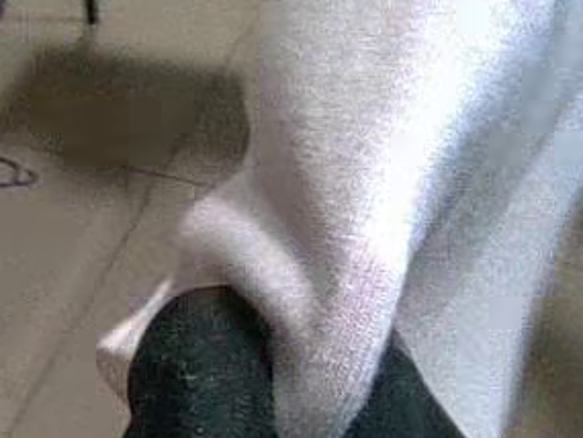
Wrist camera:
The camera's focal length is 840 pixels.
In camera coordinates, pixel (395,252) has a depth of 70 mm.
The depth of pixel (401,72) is 75 mm.
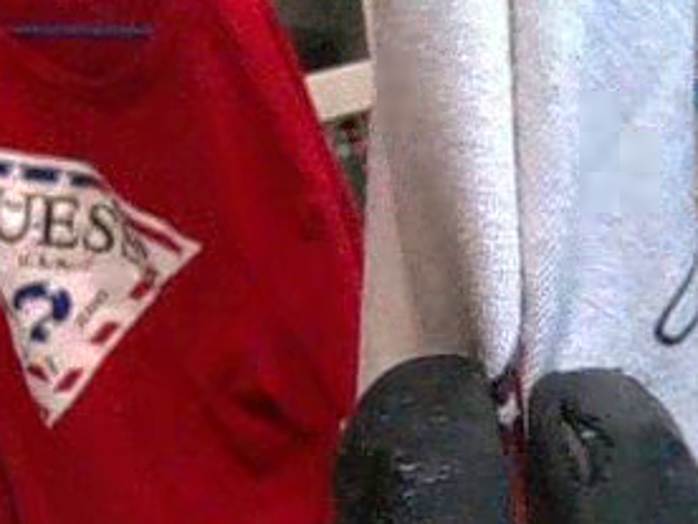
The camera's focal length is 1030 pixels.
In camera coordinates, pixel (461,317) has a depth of 91 mm.
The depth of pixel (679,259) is 111 mm.
